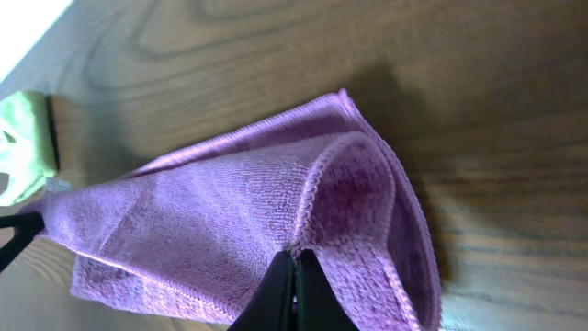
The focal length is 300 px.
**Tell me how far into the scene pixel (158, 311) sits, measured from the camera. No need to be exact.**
22 centimeters.

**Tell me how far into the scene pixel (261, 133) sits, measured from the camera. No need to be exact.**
17 centimeters.

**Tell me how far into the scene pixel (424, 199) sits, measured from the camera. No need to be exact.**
13 centimeters.

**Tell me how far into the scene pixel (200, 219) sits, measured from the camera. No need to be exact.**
18 centimeters.

